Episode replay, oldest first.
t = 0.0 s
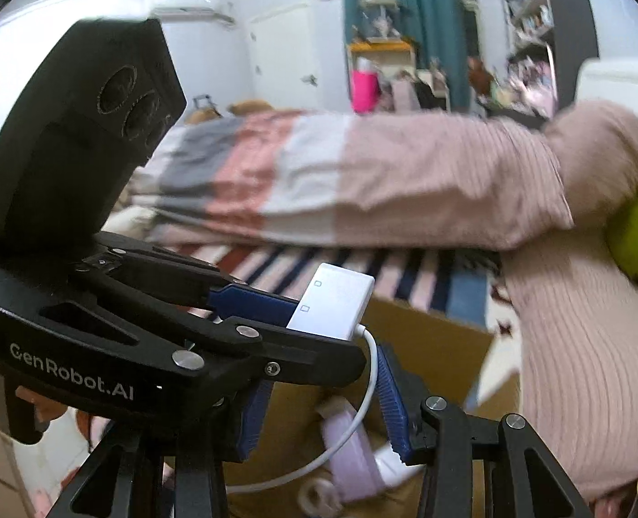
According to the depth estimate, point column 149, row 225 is 67.2 centimetres from the camera.
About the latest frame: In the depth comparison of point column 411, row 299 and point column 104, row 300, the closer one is point column 104, row 300.
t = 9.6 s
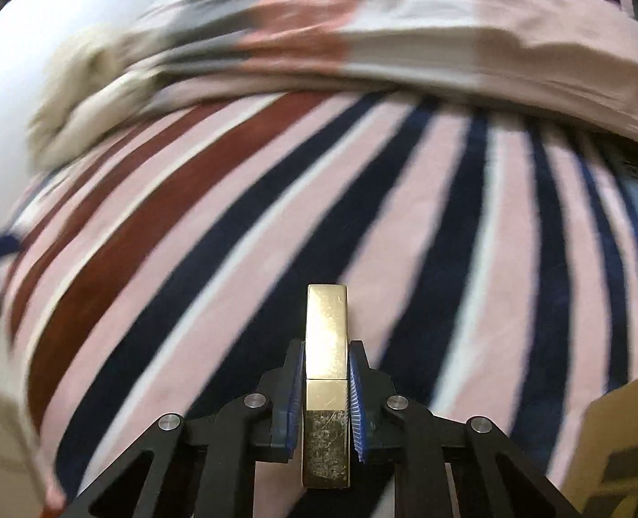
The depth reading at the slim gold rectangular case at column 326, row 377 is 10.7 centimetres.
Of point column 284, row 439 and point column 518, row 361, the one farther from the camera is point column 518, row 361.
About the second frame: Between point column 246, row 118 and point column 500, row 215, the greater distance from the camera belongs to point column 246, row 118.
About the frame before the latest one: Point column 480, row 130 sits 41.6 centimetres from the camera.
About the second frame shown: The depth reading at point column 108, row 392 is 12.0 centimetres.
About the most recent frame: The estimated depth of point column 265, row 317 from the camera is 14.2 centimetres.
